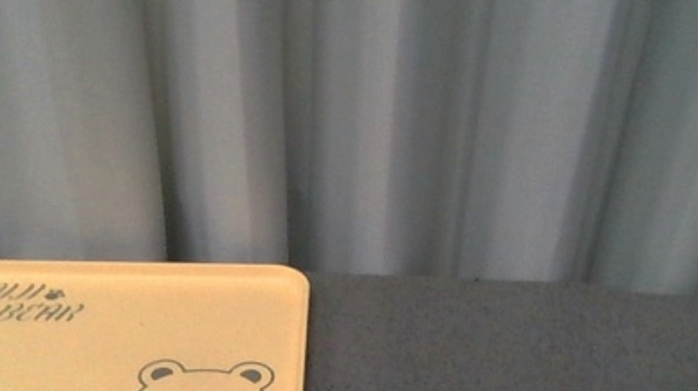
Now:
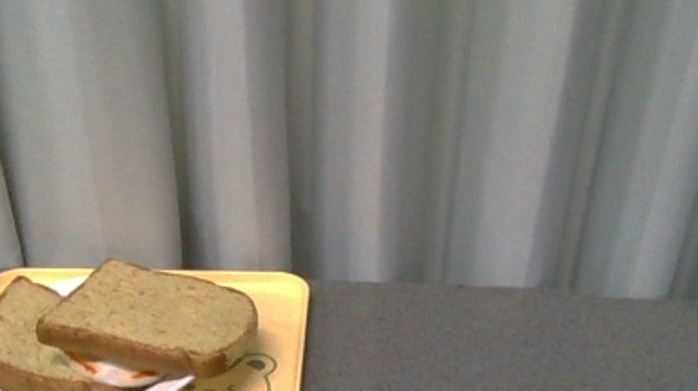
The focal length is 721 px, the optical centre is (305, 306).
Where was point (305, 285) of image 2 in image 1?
[304, 280]
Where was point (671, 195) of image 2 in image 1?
out of view
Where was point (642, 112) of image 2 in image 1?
[686, 87]
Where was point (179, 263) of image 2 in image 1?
[163, 253]
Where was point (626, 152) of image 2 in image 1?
[665, 132]
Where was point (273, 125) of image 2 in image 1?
[268, 100]
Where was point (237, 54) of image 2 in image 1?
[227, 19]
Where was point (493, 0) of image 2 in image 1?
out of view
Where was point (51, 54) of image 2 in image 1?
[12, 18]
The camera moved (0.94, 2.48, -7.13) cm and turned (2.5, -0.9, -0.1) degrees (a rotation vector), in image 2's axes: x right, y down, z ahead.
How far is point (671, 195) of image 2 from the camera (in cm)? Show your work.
Match in image 1: out of view, so can't triangulate
Depth ≈ 64.8 cm
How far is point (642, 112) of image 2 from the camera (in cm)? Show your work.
Match in image 1: (686, 87)
Lens distortion: small
Corrected for the turn = (686, 87) rotated by (-2.5, 0.9, 0.1) degrees = (696, 120)
Parallax in x = 696 − 642 = 54 px
Pixels from centre = 696 − 305 = 391 px
Depth = (focal length × move right − pixels from centre × move ahead) / parallax = (721 × 0.94 − 391 × (-7.13)) / 54 = (677.74 − (-2787.83)) / 54 = 3465.57 / 54 = 64.2 cm
